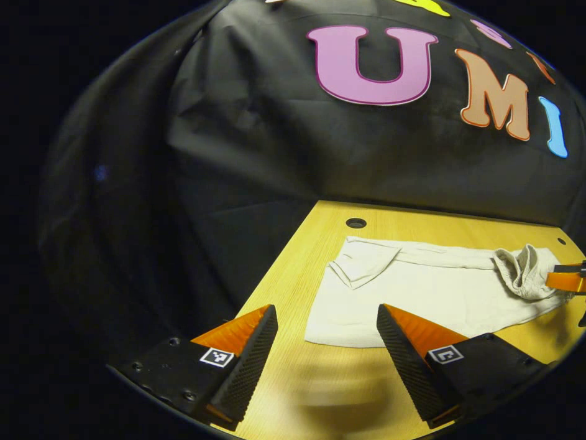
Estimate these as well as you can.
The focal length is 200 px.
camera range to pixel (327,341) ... 20.3 centimeters
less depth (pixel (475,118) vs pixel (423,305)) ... pixel (423,305)
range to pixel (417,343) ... 6.9 centimeters
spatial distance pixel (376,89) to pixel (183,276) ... 79.5 centimeters
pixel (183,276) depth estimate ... 54.7 centimeters
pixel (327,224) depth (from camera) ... 50.5 centimeters
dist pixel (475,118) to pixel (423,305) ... 52.4 centimeters
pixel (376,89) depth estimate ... 34.1 centimeters
